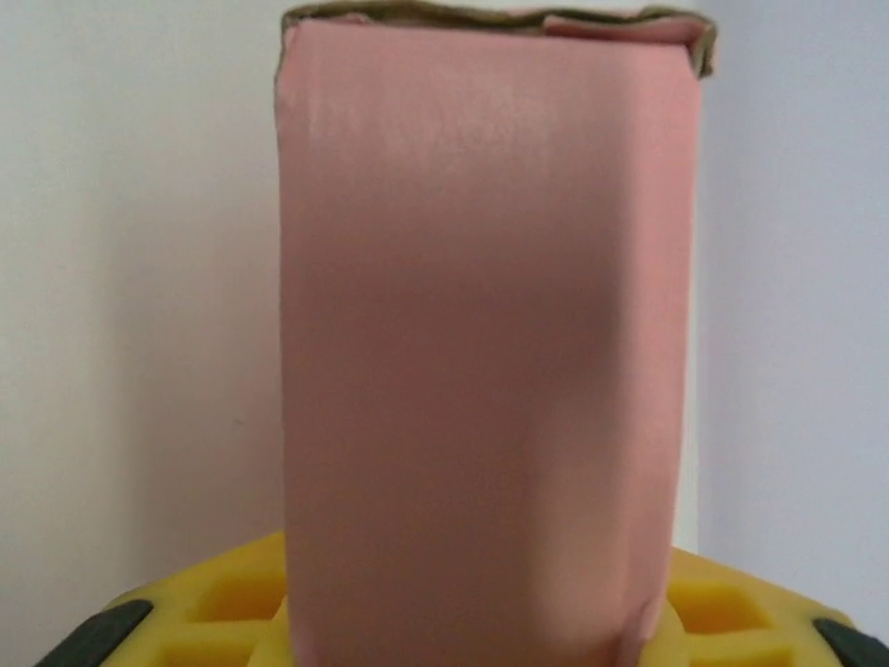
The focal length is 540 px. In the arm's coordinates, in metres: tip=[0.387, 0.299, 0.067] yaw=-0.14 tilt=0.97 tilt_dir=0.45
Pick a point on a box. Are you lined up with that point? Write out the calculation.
Box: pixel (488, 348)
Where the gripper would land if lowered straight down: (452, 538)
Error right in the image: about -0.031 m, ignoring height (the point only appears right of the landing spot because of the viewpoint)
Error up in the image: about 0.033 m
Image right, in the arm's axes = (cos(yaw), sin(yaw)) = (cos(-0.14), sin(-0.14)) = (0.990, -0.140)
Image up, in the arm's axes = (-sin(yaw), cos(yaw)) = (0.140, 0.990)
Move = error right * image right + error up * image up = -0.031 * (0.990, -0.140) + 0.033 * (0.140, 0.990) = (-0.026, 0.037) m
Target = tip + move = (0.387, 0.299) + (-0.026, 0.037) = (0.361, 0.336) m
Distance to move = sqrt((-0.026)^2 + 0.037^2) = 0.045 m
Lined up (within 0.02 m)? 0.045 >= 0.02, so no
